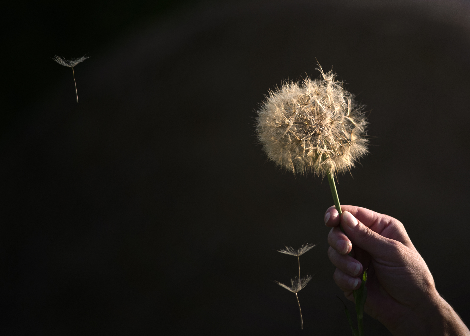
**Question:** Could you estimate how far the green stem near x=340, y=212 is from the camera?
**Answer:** about 33.2 cm

